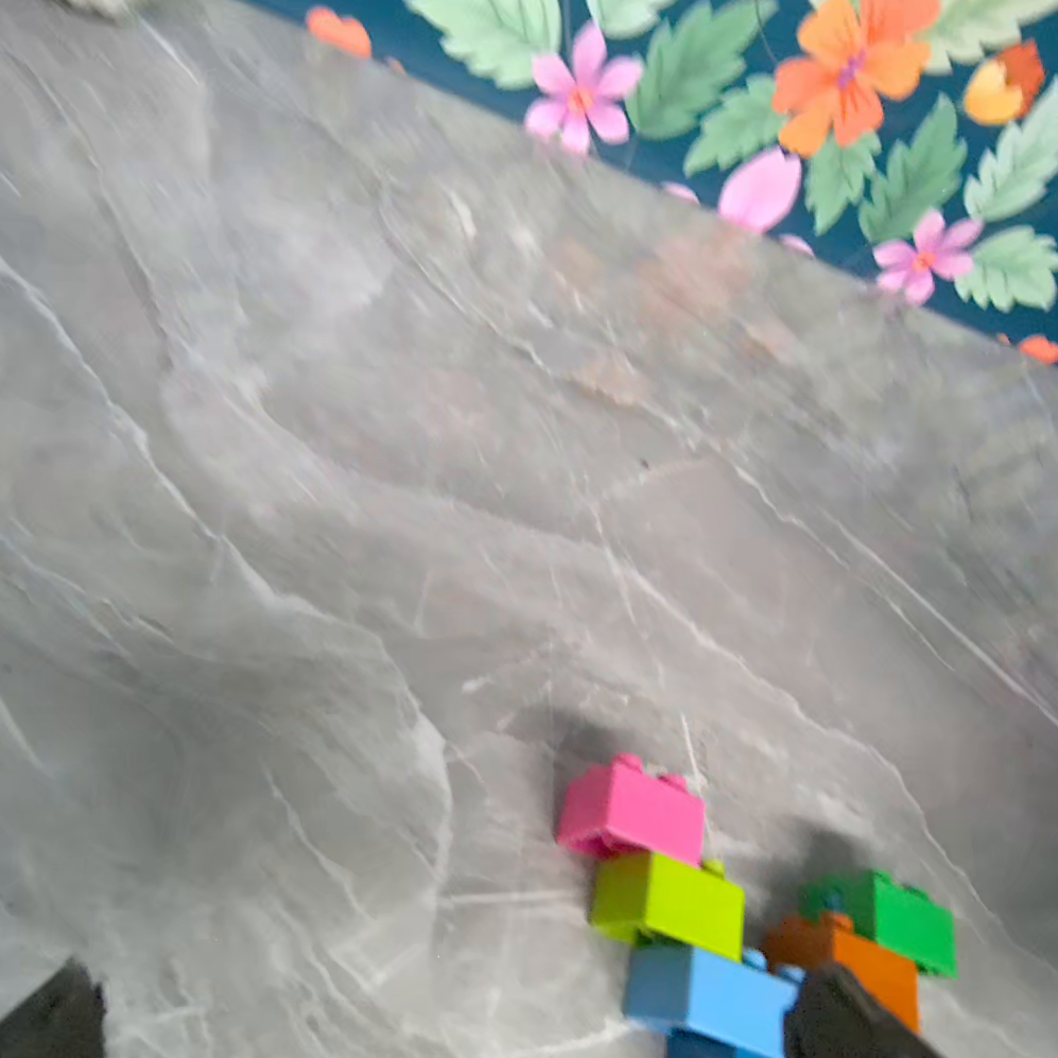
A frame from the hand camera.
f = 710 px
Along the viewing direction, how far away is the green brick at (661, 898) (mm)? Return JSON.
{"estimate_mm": 197}
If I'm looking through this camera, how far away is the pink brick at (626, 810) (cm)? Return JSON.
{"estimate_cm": 20.4}
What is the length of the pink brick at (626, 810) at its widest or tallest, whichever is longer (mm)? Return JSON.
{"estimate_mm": 41}
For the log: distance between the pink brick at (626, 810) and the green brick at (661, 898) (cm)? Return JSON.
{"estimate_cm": 2.4}
